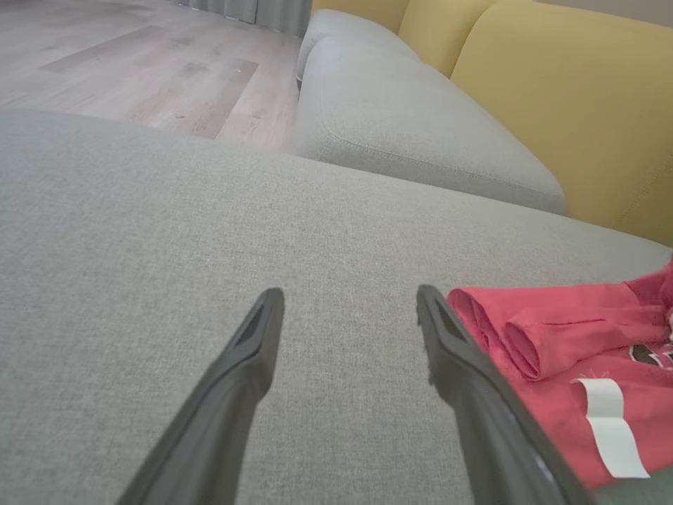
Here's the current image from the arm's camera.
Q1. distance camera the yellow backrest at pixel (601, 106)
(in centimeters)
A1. 71.9

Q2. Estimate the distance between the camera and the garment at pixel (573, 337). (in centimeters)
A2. 21.5

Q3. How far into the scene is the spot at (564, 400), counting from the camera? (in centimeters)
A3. 19.2

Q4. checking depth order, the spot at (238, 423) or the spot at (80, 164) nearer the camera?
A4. spot at (238, 423)

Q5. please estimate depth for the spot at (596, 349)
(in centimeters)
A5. 22.1

